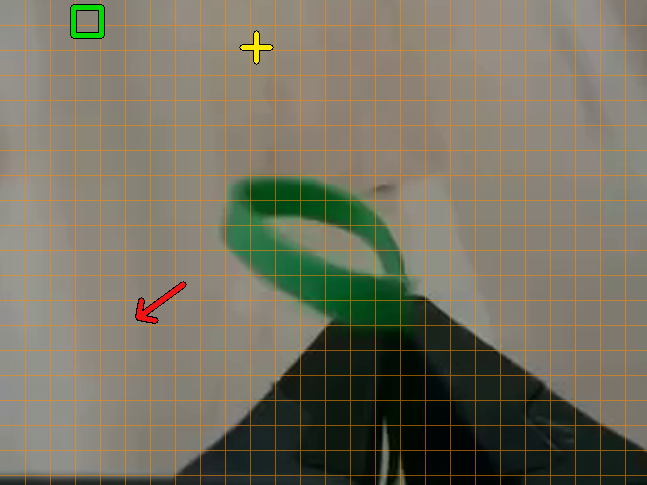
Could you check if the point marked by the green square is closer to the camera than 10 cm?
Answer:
No.
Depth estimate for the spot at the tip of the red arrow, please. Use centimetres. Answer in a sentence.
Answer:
The camera is 14.6 cm from the spot at the tip of the red arrow.
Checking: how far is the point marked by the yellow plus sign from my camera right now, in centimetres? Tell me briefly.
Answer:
Maybe 15.9 cm.
